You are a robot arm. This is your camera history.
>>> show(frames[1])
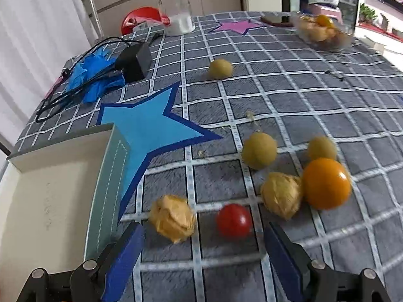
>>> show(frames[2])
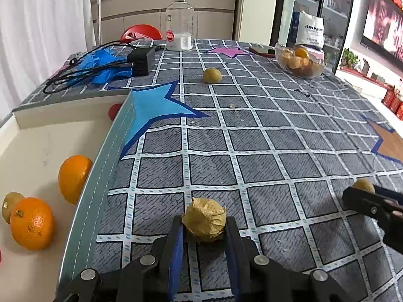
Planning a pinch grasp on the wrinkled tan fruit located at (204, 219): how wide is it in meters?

0.025 metres wide.

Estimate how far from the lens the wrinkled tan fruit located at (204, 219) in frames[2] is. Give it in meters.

The wrinkled tan fruit located at (204, 219) in frames[2] sits about 0.106 metres away.

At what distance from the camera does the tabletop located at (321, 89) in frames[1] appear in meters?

Maybe 0.187 metres.

